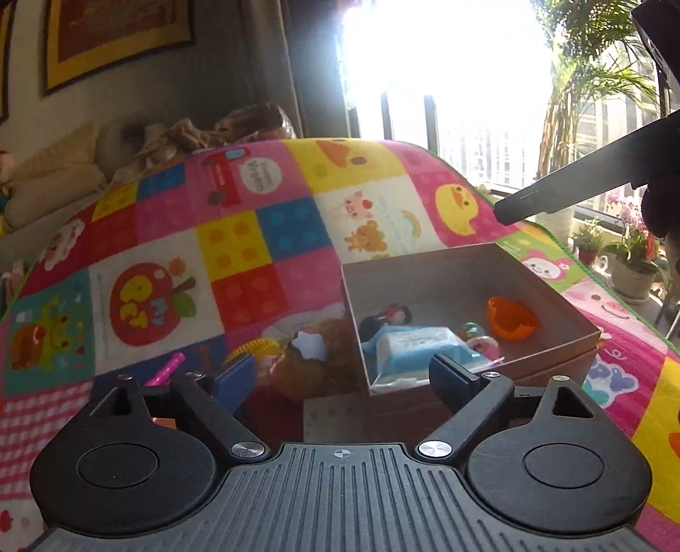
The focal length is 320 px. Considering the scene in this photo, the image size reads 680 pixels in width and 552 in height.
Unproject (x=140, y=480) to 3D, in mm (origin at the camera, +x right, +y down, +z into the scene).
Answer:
(-39, 39, 43)

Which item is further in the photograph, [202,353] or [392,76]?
[392,76]

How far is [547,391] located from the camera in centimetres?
7.7

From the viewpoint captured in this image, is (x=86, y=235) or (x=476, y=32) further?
(x=476, y=32)

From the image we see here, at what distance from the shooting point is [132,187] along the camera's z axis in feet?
1.509

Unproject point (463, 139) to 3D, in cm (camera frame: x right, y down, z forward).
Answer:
(102.4, -118.2, 233.0)

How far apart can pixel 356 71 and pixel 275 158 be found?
10.888 feet

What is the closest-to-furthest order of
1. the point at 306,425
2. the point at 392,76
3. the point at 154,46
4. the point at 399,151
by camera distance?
the point at 306,425
the point at 399,151
the point at 154,46
the point at 392,76

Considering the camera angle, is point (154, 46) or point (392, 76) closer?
point (154, 46)

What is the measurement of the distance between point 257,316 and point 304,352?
0.610ft

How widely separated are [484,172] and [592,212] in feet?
3.383

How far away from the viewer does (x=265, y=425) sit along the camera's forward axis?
0.761ft

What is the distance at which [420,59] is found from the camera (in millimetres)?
2240

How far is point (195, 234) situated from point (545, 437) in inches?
18.73

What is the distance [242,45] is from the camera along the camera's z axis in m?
0.675

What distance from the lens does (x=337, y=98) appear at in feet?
3.121

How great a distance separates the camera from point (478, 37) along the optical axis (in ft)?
5.456

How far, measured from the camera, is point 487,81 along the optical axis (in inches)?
72.53

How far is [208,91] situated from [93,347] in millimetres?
1106

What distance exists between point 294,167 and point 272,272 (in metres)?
0.198

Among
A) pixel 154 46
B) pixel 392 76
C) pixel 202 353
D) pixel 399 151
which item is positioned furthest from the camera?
pixel 392 76

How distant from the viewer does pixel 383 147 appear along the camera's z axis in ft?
1.908

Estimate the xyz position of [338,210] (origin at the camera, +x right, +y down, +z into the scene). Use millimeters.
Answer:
(-3, -112, 505)
